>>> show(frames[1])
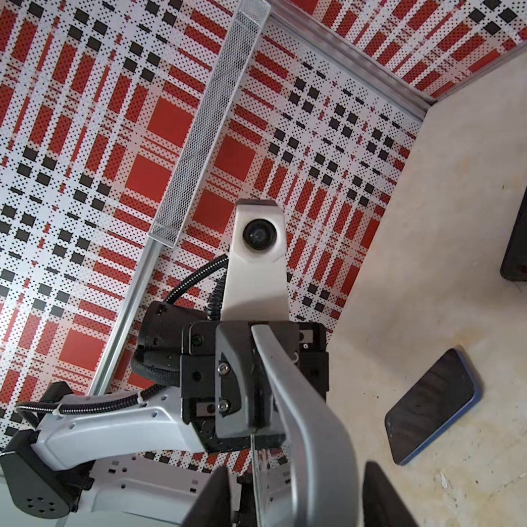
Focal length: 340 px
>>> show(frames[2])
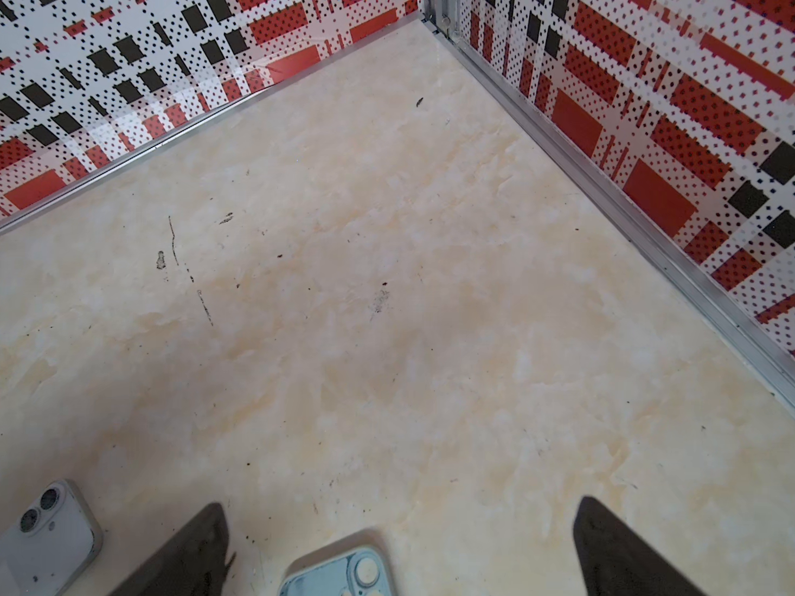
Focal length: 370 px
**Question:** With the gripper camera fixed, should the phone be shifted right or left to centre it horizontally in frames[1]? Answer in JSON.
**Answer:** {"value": "left"}

